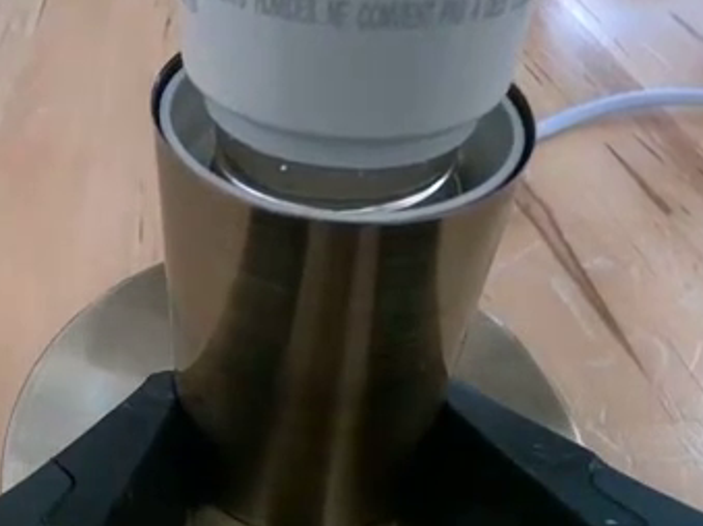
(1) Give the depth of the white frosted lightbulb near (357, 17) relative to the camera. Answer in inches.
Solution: Depth: 2.0 in.
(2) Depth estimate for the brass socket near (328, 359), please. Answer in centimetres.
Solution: Depth: 7.1 cm.
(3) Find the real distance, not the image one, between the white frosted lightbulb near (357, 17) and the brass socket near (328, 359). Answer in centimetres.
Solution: My estimate is 3.5 cm.
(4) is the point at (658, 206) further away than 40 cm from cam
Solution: no
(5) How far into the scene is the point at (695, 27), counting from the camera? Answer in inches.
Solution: Its depth is about 12.1 in.
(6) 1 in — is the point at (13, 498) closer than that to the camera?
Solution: no
